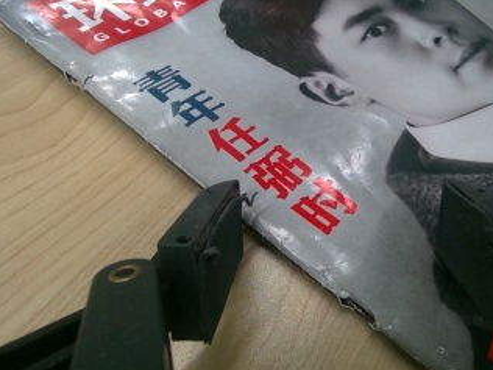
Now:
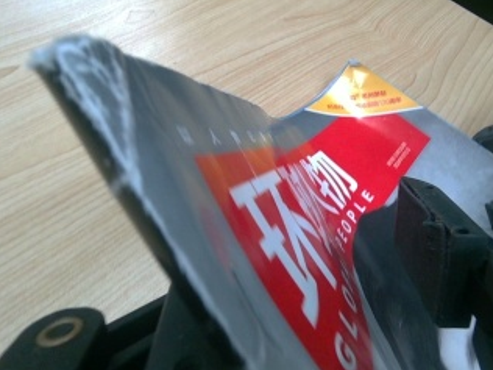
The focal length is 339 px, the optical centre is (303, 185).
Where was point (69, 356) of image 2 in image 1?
on the gripper
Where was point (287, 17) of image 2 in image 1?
out of view
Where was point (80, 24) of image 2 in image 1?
out of view
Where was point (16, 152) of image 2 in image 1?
out of view
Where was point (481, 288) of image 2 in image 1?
on the gripper
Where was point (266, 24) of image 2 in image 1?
out of view
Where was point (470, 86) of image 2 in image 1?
out of view
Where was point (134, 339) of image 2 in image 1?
on the gripper
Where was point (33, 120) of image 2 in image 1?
out of view
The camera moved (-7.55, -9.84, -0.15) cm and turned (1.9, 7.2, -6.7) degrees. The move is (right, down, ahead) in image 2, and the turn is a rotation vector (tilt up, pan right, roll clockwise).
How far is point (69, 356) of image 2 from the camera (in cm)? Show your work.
Match in image 1: it moves with the camera, so can't triangulate
Estimated depth ≈ 5.0 cm
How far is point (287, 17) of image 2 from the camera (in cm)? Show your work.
Match in image 1: out of view, so can't triangulate
Estimated depth ≈ 24.4 cm
